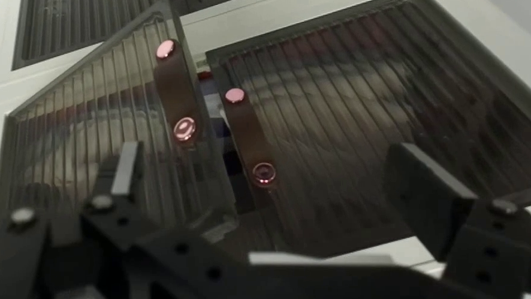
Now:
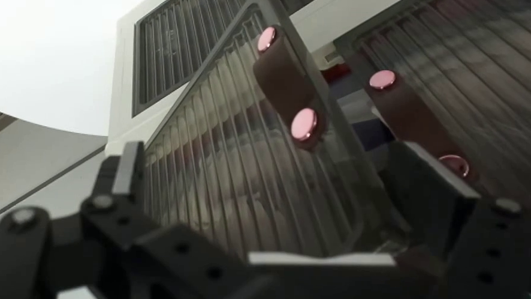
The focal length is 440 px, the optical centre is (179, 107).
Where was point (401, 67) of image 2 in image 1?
[248, 84]
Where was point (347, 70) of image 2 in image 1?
[210, 76]
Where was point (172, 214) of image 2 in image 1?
[37, 169]
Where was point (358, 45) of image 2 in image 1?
[223, 60]
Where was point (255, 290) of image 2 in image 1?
on the gripper
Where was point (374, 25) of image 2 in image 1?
[237, 48]
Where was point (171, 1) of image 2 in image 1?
out of view
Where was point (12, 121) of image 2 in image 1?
out of view
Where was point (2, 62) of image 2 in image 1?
out of view
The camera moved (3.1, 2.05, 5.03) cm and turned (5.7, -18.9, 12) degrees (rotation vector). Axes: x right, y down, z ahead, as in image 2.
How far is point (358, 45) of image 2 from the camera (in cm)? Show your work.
Same point in image 1: (223, 60)
Lens distortion: small
With the camera's turn undone = (223, 60) rotated by (-5.7, 18.9, -12) degrees = (371, 77)
Parallax in y = 77 − 45 = 32 px
Pixels from centre = 77 − 107 = -30 px
Depth = (focal length × move down − pixels from centre × move ahead) ÷ parallax = (440 × 2.05 − (-30) × 5.03) ÷ 32 = (902 − (-150.9)) ÷ 32 = 1052.9 ÷ 32 = 32.9 cm
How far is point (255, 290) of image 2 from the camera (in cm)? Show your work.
Same point in image 1: it moves with the camera, so can't triangulate
Depth by eye ≈ 7.9 cm
